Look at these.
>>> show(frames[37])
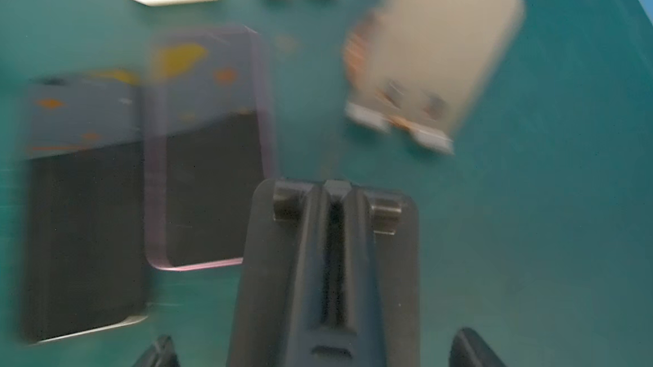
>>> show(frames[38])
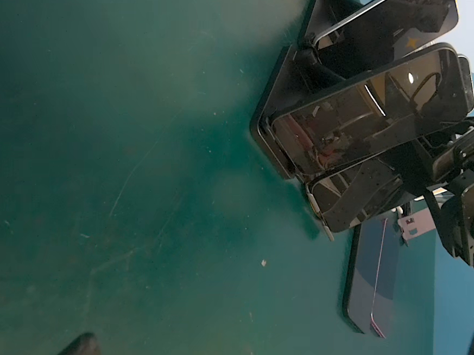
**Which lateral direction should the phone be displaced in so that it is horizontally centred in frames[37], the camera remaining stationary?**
right

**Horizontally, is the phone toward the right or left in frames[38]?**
right

